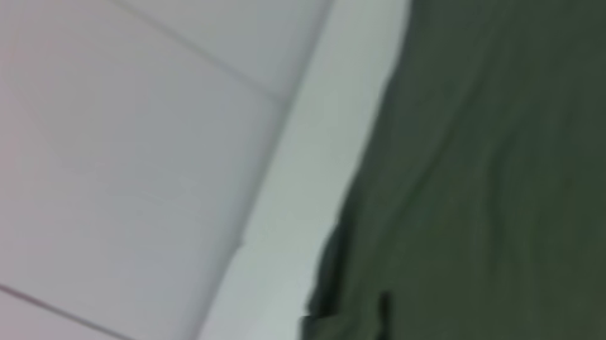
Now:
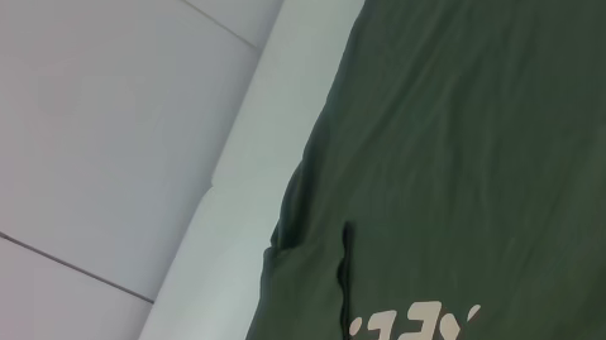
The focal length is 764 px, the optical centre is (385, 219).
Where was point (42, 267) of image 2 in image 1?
[75, 330]
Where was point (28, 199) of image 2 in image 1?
[61, 261]
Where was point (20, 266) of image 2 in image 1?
[54, 329]
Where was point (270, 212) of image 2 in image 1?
[300, 278]
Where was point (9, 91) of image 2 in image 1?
[43, 156]
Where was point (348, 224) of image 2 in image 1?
[385, 294]
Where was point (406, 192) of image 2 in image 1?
[443, 263]
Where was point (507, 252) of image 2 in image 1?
[554, 334]
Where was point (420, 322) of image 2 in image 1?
out of view
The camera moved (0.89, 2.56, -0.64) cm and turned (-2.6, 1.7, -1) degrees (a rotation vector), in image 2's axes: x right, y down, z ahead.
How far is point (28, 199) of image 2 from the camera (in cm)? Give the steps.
Same point in image 1: (61, 261)
Lens distortion: small
Without the rotation = (61, 261) rotated by (2.6, -1.7, 1) degrees = (34, 221)
Shift in y = 221 - 199 = 22 px
Pixels from centre = 221 - 219 = 2 px
Depth = (focal length * move down - pixels from centre * move ahead) / shift = (764 * 2.56 - 2 * (-0.64)) / 22 = (1955.84 - (-1.28)) / 22 = 1957.12 / 22 = 89.0 cm
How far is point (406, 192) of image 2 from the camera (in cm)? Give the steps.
Same point in image 1: (443, 263)
Lens distortion: small
Without the rotation = (443, 263) rotated by (2.6, -1.7, 1) degrees = (420, 229)
Shift in y = 229 - 192 = 37 px
Pixels from centre = 229 - 219 = 10 px
Depth = (focal length * move down - pixels from centre * move ahead) / shift = (764 * 2.56 - 10 * (-0.64)) / 37 = (1955.84 - (-6.4)) / 37 = 1962.24 / 37 = 53.0 cm
